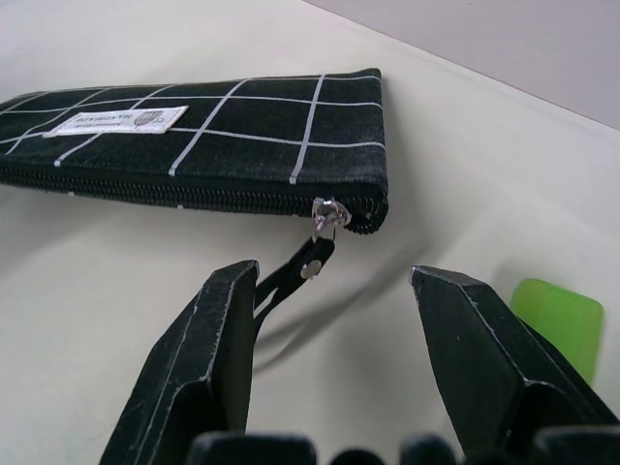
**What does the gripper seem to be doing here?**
Probably reaching for the pouch's zipper pull to open or close it.

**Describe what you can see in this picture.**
A black zippered pouch with a white grid pattern and a small white label lies on a white surface. Two dark gripper fingers reach in from the bottom, with the pouch's zipper pull hanging near the left one. A bright green object is partly visible behind the right finger.

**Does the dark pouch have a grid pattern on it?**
Yes, a grid of white lines.

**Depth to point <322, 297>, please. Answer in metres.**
0.146

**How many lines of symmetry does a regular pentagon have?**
Five.

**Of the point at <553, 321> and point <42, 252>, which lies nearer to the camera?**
point at <553, 321>

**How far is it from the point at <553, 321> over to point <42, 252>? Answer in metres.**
0.209

